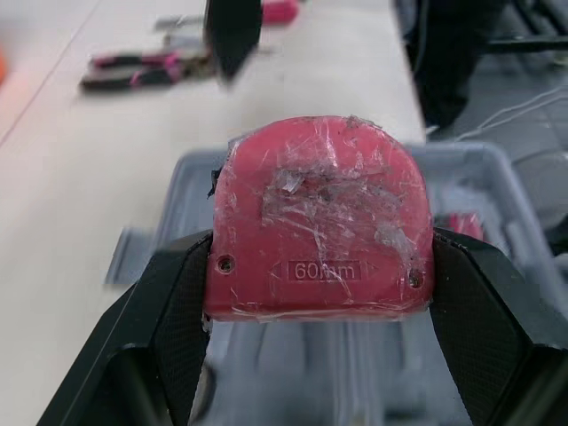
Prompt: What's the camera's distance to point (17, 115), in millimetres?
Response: Approximately 345 mm.

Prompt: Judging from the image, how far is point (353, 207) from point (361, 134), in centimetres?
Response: It comes to 2.3 cm.

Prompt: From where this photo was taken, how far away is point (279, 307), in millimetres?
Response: Its depth is about 84 mm.

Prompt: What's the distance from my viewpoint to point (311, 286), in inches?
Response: It's 3.3 in away.

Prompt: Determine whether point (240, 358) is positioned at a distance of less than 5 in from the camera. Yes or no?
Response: No.

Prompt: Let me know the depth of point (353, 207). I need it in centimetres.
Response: It's roughly 9.0 cm from the lens.

